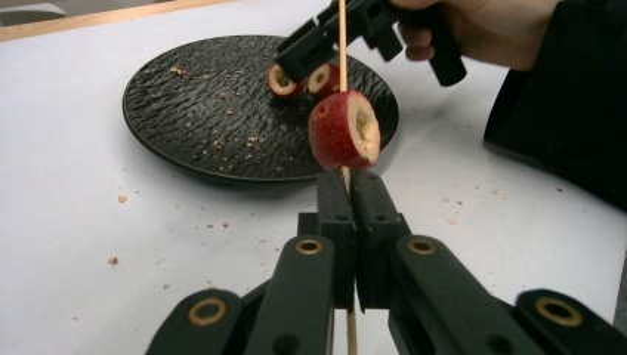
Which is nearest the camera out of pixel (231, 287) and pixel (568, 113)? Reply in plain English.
Of pixel (231, 287) and pixel (568, 113), the camera is closer to pixel (231, 287).
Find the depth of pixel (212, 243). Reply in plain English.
Pixel (212, 243) appears at a camera distance of 177 mm.
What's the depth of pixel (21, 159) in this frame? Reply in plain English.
Seen from the camera, pixel (21, 159) lies at a depth of 204 mm.
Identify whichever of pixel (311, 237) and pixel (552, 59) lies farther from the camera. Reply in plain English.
Of the pair pixel (311, 237) and pixel (552, 59), the one farther out is pixel (552, 59).
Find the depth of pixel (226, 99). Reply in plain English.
The distance from the camera to pixel (226, 99) is 261 mm.
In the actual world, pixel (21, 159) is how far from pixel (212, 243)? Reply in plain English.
From pixel (21, 159) to pixel (212, 243) it is 143 mm.
